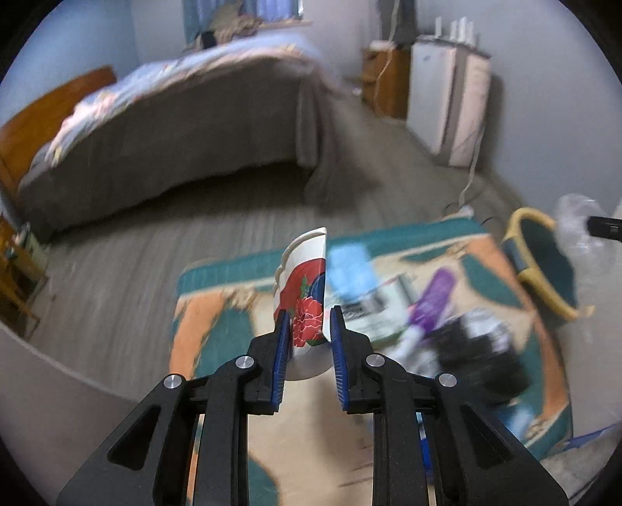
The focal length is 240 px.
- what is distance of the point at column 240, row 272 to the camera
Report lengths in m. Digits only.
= 0.331
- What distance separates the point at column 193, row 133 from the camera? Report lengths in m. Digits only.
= 0.625
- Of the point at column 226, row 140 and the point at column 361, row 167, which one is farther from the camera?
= point at column 361, row 167
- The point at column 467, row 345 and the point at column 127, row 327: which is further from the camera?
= point at column 127, row 327
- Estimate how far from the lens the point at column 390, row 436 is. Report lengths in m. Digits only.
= 0.043
